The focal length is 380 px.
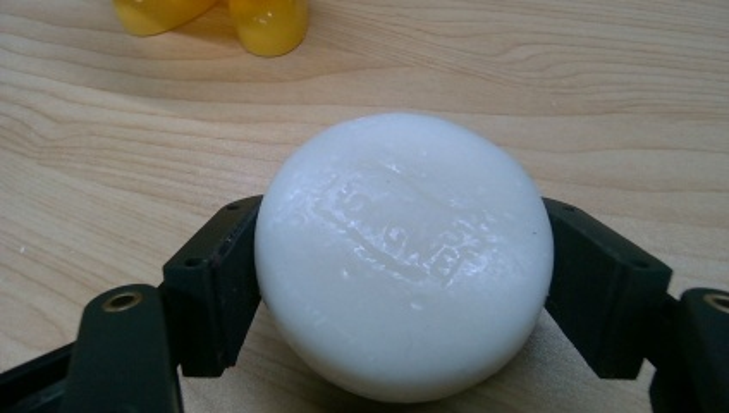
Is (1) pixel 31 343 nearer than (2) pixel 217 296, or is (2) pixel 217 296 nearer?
(2) pixel 217 296

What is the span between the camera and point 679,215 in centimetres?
11.5

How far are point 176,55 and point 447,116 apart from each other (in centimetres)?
11.8

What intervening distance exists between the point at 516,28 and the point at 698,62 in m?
0.070

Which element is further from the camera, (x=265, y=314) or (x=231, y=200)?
(x=231, y=200)

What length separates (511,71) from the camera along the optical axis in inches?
5.78

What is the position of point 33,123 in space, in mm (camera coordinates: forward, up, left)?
(144, 32, 129)

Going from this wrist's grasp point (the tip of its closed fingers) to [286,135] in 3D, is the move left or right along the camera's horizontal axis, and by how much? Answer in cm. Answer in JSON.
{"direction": "left", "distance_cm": 3.7}

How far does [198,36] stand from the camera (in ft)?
0.542

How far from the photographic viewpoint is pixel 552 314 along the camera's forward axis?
0.292 feet

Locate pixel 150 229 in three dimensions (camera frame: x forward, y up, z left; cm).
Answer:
(12.0, -0.8, 6.9)

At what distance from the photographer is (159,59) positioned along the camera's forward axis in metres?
0.159

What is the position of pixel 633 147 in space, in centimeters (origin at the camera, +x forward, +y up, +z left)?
(12.7, 2.0, -9.3)

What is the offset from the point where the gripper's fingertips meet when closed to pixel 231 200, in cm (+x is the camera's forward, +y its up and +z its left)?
(1.2, 0.8, 5.3)

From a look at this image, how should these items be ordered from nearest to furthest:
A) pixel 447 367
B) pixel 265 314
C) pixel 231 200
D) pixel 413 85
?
pixel 447 367, pixel 265 314, pixel 231 200, pixel 413 85

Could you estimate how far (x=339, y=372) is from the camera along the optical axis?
0.219 ft

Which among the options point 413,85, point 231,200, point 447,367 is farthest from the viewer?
point 413,85

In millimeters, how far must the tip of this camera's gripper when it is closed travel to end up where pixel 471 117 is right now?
55

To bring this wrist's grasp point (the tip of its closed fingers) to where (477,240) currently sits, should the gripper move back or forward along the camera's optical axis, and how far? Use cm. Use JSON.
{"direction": "back", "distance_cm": 4.0}

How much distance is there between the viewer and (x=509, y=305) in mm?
68

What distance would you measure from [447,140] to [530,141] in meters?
0.061

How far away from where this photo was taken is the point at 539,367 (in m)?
0.096

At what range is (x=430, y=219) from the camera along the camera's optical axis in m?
0.074

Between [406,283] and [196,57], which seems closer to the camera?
[406,283]

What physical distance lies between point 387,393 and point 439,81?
117 mm

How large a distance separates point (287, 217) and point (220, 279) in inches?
0.69

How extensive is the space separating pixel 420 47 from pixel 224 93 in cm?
8.2
